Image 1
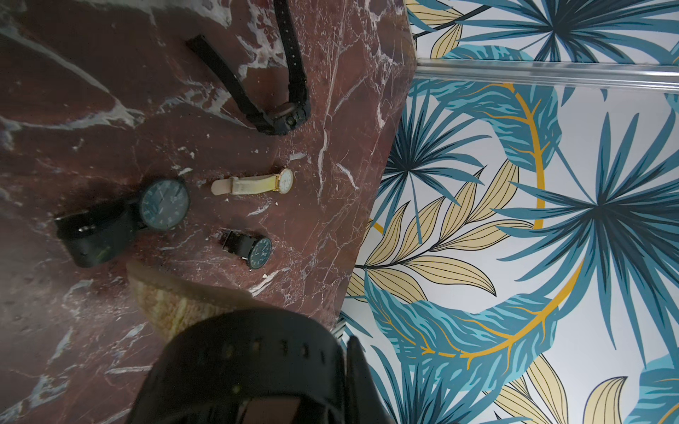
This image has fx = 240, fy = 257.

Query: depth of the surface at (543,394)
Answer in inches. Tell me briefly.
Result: Looks like 20.1 inches.
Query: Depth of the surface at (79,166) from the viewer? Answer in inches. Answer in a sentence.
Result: It's about 6.0 inches away.
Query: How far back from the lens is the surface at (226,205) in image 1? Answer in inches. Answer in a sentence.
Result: It's about 10.0 inches away.
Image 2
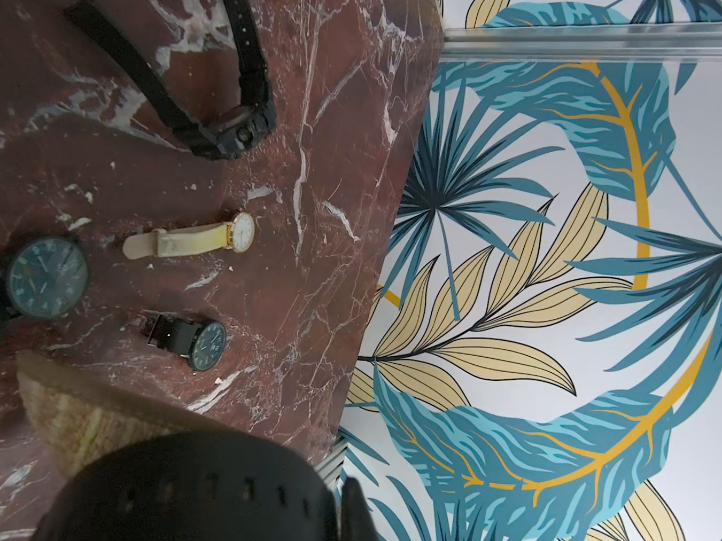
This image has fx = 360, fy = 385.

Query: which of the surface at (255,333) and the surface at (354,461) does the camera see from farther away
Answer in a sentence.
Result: The more distant is the surface at (354,461).
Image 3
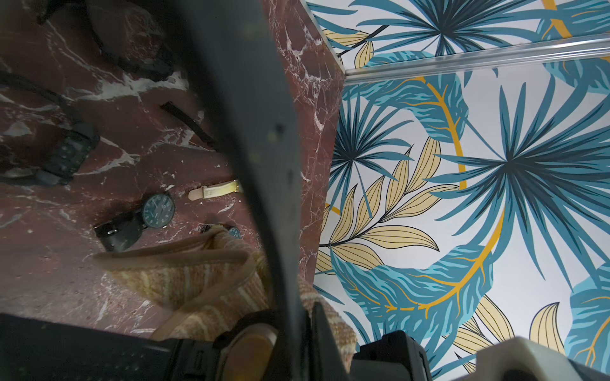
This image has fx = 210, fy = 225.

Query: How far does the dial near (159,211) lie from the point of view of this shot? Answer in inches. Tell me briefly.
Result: Depth: 10.3 inches.
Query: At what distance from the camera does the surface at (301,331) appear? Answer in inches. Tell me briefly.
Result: Approximately 2.8 inches.
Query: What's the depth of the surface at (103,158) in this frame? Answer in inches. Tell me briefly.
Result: Approximately 8.6 inches.
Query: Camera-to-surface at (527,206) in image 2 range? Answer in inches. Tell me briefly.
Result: Depth: 25.0 inches.
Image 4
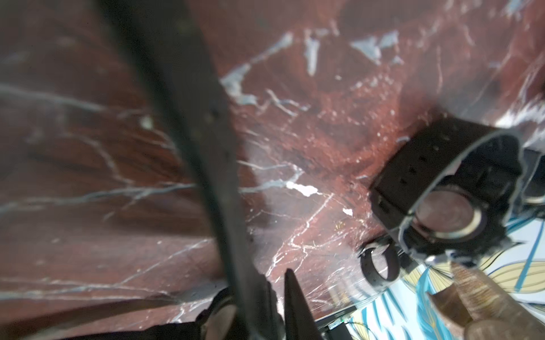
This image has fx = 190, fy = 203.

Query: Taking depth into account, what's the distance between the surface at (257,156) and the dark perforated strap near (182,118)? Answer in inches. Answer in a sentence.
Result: That's roughly 1.0 inches.
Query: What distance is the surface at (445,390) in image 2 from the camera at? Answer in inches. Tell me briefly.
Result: 25.7 inches, roughly.
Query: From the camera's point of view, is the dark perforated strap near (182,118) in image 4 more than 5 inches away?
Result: no
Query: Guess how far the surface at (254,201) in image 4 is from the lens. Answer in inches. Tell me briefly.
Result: 3.2 inches or so.
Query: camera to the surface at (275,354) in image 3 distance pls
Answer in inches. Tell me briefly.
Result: Looks like 2.6 inches.
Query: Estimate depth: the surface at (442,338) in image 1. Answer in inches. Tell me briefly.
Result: Roughly 23.9 inches from the viewpoint.
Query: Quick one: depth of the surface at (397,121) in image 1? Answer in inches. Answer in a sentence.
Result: The depth is 24.6 inches.
